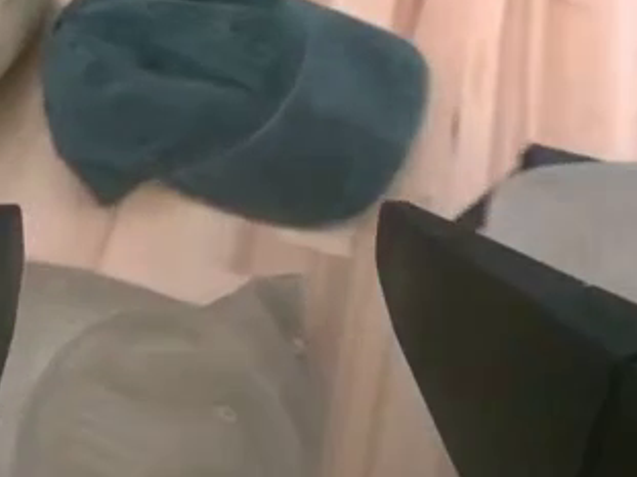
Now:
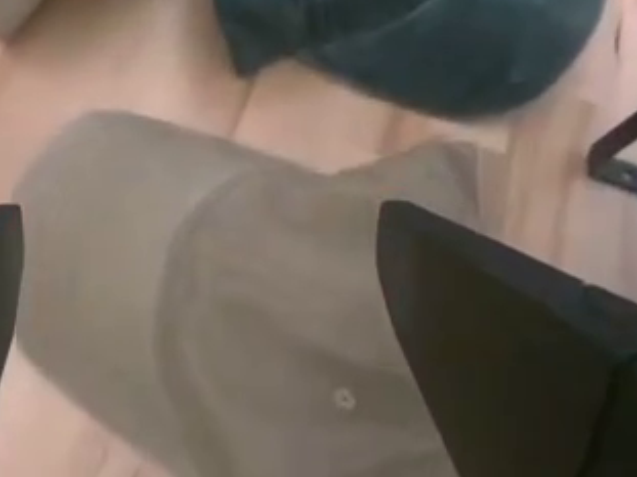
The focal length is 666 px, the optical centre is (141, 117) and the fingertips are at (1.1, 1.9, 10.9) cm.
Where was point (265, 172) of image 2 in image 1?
[127, 302]
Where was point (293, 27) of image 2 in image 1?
[142, 163]
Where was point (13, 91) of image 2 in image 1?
out of view
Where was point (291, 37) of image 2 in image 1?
[143, 170]
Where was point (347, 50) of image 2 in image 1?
[195, 175]
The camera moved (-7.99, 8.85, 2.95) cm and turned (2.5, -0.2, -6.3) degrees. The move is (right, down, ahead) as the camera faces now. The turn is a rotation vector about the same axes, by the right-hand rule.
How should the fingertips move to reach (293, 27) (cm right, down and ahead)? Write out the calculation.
In image 1: (142, 163)
Lens distortion: small
With the camera's turn undone = (142, 163) rotated by (-2.5, 0.2, 6.3) degrees = (138, 192)
Shift in y = 192 - 27 = 165 px
Pixels from centre = 192 - 117 = 75 px
Depth = (focal length * move down - pixels from centre * move ahead) / shift = (666 * 8.85 - 75 * 2.95) / 165 = (5894.1 - 221.25) / 165 = 5672.85 / 165 = 34.4 cm
Right of the camera = (x - centre x) * depth / focal length = (293 - 141) * 34.4 / 666 = 7.9 cm
Down from the camera = (y - centre y) * depth / focal length = (27 - 117) * 34.4 / 666 = -4.6 cm
Offset = (right, down, depth) - fingertips = (7.9, -4.6, 34.4) - (1.1, 1.9, 10.9) = (6.8, -6.5, 23.5) cm
Would the fingertips close on that exact spot? no
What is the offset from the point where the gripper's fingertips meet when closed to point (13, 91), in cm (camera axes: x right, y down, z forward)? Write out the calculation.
In image 1: out of view, so can't triangulate
Estimated depth: about 36.0 cm
Right of the camera = (x - centre x) * depth / focal length = (13 - 141) * 36.0 / 666 = -6.9 cm
Down from the camera = (y - centre y) * depth / focal length = (91 - 117) * 36.0 / 666 = -1.4 cm
Offset = (right, down, depth) - fingertips = (-6.9, -1.4, 36.0) - (1.1, 1.9, 10.9) = (-8.0, -3.3, 25.1) cm
Would the fingertips close on that exact spot? no
